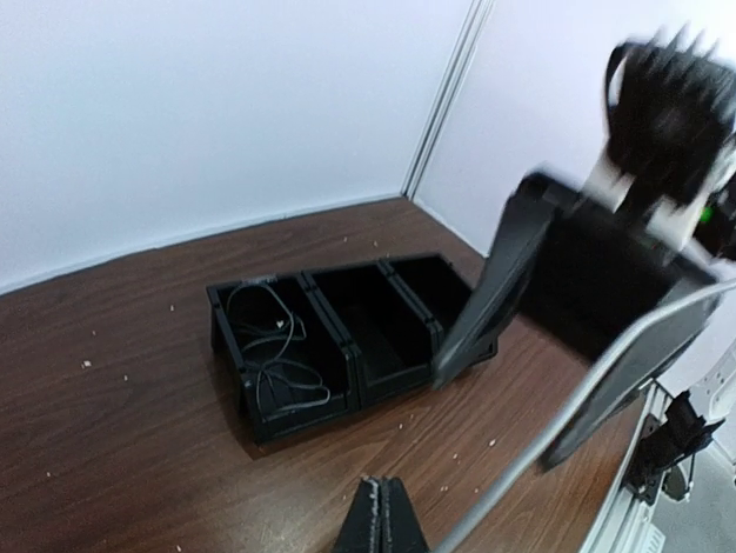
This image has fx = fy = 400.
[request] Point (127,38) is how far from point (275,491) (inches)? A rough figure will do. Tell me briefly.
[reply] The distance separating point (275,491) and point (127,38) is roughly 22 in.
[request] I'm trying to tell which is farther from the camera, point (633,531) or point (116,444). Tell me briefly.
[reply] Between point (633,531) and point (116,444), the more distant from the lens is point (633,531).
[request] Between point (633,531) and point (168,317), what's the distance (inches)? A rough figure will do. Tell me briefly.
[reply] Measured in 3D, the distance from point (633,531) to point (168,317) is 27 in.
[request] How far into the scene is point (275,491), counting from the camera (inches)? A rough figure will do. Tell me briefly.
[reply] The z-distance from the camera to point (275,491) is 14 in.
[request] Can you tell how far point (34,221) is from the camera (inches)? A rough figure will do. Tell me briefly.
[reply] Point (34,221) appears at a camera distance of 16 in.
[request] For the log: distance between point (116,444) and point (251,53) (inches)? A rough figure will do. Tell me briefly.
[reply] The actual distance between point (116,444) and point (251,53) is close to 21 in.
